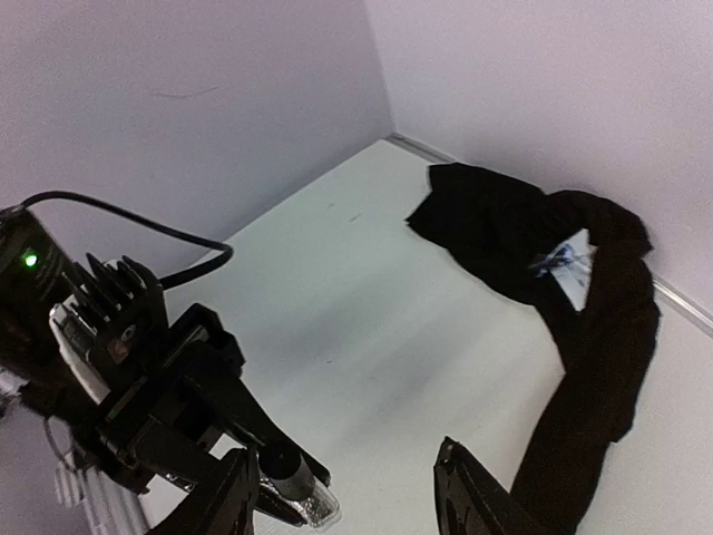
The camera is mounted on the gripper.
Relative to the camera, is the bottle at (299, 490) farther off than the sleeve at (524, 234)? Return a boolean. False
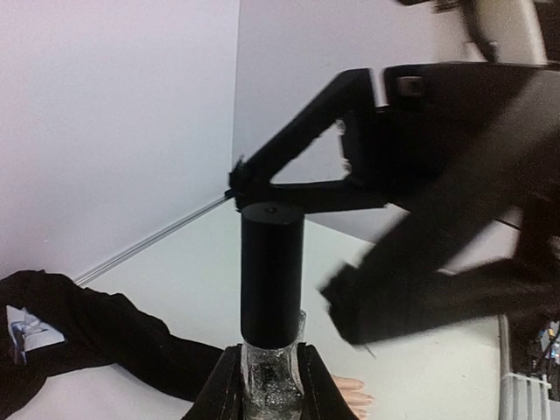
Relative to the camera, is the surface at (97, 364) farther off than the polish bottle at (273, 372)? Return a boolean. True
